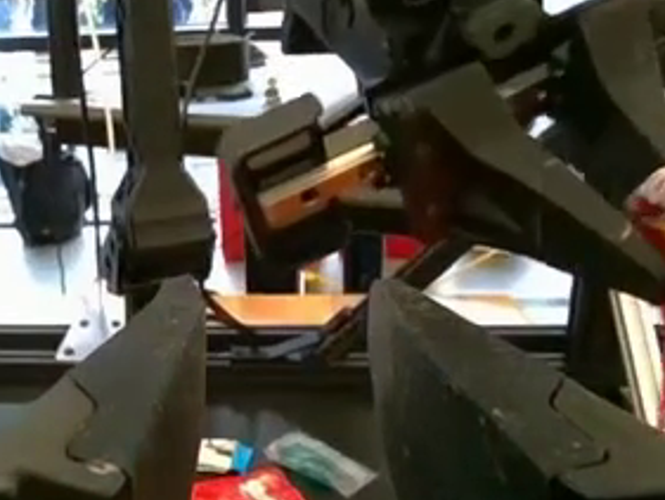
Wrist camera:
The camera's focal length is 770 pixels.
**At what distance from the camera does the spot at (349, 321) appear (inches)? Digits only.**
25.4

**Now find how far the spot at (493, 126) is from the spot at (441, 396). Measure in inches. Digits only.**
6.3

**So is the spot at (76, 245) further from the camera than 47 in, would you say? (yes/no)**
yes

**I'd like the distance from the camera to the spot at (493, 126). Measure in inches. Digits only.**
9.0

